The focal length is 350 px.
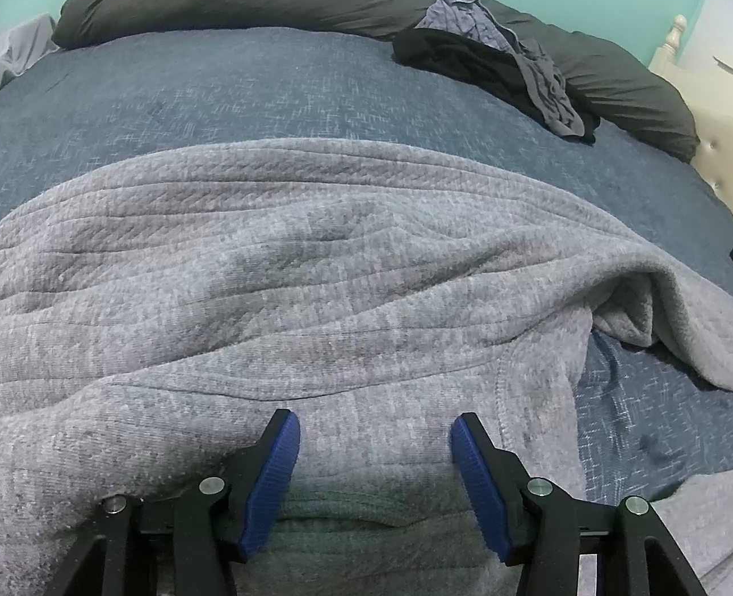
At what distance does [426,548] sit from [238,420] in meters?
0.075

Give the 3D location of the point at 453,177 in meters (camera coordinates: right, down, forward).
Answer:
(0.051, -0.073, 0.197)

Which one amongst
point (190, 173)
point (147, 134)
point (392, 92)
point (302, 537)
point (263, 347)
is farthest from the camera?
point (392, 92)

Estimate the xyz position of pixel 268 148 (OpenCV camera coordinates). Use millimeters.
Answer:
(-51, -78, 165)

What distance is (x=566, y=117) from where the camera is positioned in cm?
45.3

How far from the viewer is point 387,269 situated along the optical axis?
0.488 feet

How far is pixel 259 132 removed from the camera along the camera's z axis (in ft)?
0.805

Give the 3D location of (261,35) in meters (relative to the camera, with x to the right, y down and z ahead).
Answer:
(-0.188, -0.472, 0.476)

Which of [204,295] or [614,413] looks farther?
[614,413]

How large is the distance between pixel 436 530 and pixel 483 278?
110 mm

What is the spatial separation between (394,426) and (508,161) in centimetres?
29.7

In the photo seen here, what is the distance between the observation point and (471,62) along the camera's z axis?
0.475m

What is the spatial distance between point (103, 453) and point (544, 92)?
2.239 ft

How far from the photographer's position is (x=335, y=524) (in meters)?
0.095

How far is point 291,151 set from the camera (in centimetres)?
16.9

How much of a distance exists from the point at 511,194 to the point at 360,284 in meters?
0.128

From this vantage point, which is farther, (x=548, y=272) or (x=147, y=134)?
(x=147, y=134)

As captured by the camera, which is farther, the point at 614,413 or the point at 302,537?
the point at 614,413

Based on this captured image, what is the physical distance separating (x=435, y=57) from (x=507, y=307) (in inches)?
20.37

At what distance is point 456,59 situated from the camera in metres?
0.475

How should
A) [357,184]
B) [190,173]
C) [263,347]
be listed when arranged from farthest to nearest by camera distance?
[357,184] → [190,173] → [263,347]

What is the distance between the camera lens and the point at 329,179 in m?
0.177

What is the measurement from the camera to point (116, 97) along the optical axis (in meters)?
0.272
